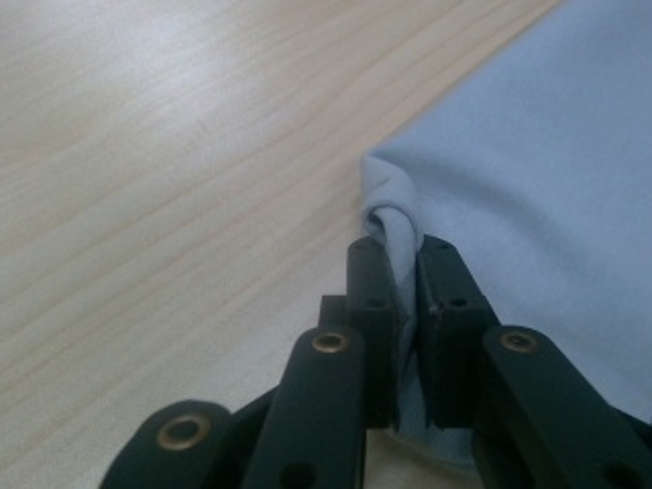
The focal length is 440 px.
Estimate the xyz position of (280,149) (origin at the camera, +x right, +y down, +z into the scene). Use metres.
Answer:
(-0.015, -0.031, 0.146)

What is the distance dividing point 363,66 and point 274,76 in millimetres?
34

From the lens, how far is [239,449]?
0.062 m

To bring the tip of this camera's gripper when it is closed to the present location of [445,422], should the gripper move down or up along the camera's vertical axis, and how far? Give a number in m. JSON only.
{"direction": "down", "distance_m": 0.025}

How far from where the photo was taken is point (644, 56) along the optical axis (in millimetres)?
163

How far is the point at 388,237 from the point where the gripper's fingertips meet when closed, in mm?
14

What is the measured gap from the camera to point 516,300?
99mm

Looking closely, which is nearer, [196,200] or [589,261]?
[589,261]

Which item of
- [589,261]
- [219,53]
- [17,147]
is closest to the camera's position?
[589,261]

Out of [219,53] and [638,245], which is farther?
[219,53]

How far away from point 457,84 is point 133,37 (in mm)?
125

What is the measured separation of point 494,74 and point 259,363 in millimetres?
127

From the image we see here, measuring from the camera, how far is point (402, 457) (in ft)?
0.265

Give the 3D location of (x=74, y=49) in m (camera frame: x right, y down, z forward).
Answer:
(-0.093, -0.072, 0.170)

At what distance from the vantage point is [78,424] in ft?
0.341

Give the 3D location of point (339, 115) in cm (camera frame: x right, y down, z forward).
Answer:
(0.5, -4.5, 15.3)

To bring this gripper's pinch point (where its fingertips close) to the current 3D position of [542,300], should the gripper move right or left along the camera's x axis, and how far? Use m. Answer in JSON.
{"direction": "right", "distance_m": 0.033}

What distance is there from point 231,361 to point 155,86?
0.105 m

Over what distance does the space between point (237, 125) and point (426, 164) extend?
0.066m

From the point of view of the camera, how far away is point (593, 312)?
95 mm

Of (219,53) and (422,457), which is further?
(219,53)

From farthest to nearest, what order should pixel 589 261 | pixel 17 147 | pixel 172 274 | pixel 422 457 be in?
pixel 17 147 → pixel 172 274 → pixel 589 261 → pixel 422 457

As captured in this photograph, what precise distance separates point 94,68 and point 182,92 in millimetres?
35

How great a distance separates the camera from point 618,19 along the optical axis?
0.170m

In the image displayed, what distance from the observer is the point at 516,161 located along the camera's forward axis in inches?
5.09

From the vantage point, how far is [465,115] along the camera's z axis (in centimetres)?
14.1

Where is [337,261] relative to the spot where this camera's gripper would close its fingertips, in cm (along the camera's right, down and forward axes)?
(-1.4, -0.3, 0.8)
